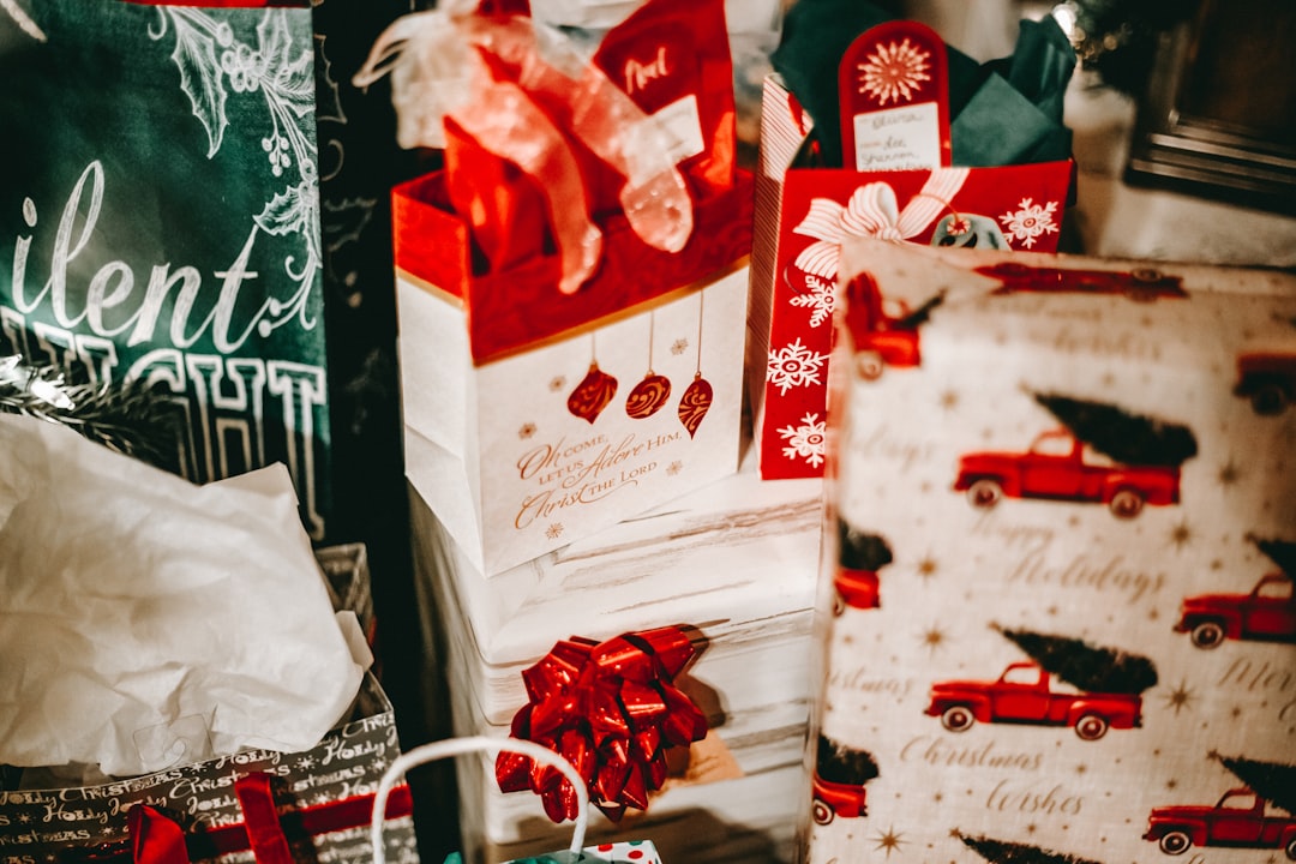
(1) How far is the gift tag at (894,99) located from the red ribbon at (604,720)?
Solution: 35.3 cm
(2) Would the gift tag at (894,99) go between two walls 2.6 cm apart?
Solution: no
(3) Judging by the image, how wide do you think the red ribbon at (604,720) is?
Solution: 8.6 cm
